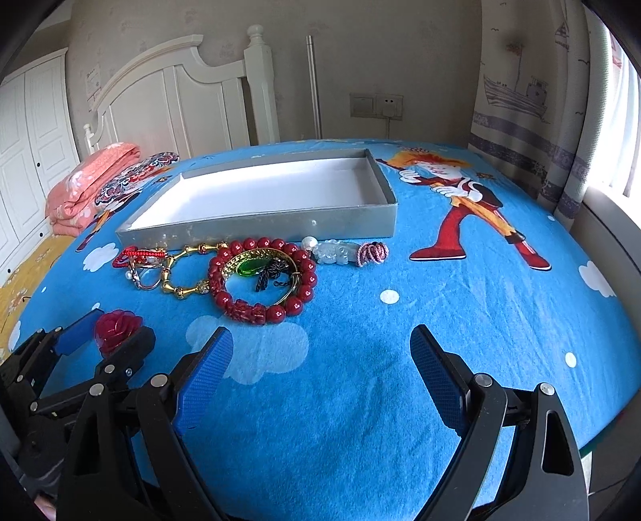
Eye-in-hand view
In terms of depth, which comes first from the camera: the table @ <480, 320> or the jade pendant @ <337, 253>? the table
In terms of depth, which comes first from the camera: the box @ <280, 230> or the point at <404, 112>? the box @ <280, 230>
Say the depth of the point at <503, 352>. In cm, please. about 11.4 centimetres
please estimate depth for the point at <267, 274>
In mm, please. about 173 millimetres
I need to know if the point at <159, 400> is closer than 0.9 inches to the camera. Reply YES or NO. NO
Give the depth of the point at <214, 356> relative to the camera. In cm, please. about 9.0 centimetres
